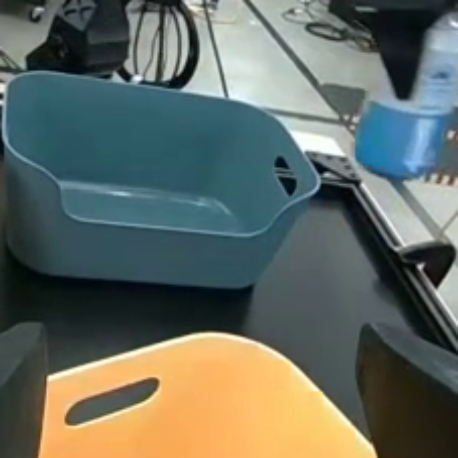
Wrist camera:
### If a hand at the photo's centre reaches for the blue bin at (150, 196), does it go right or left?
left

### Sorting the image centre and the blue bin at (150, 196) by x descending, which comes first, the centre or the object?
the centre

